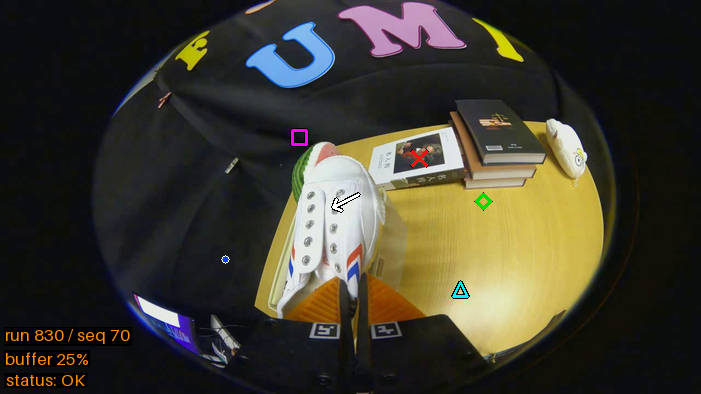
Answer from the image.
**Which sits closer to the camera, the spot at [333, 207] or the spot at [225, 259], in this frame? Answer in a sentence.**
Of the spot at [333, 207] and the spot at [225, 259], the lower depth value goes to the spot at [333, 207].

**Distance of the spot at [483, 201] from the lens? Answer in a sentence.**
The spot at [483, 201] lies at roughly 0.349 m from the camera.

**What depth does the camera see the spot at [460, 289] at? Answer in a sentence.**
Measured from the camera, the spot at [460, 289] is 0.280 m away.

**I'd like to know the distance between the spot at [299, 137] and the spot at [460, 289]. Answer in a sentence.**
Taking depth into account, the spot at [299, 137] and the spot at [460, 289] are 0.918 m apart.

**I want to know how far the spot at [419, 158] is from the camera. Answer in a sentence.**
The distance from the camera to the spot at [419, 158] is 0.437 m.

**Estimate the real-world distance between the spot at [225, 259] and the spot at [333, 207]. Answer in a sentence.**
The straight-line distance between the spot at [225, 259] and the spot at [333, 207] is 1.013 m.

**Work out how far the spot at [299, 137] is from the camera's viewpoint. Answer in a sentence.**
Along the camera's viewing axis, the spot at [299, 137] is 0.801 m out.

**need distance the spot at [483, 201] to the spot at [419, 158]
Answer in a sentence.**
Measured point to point, the spot at [483, 201] and the spot at [419, 158] are 0.208 m apart.

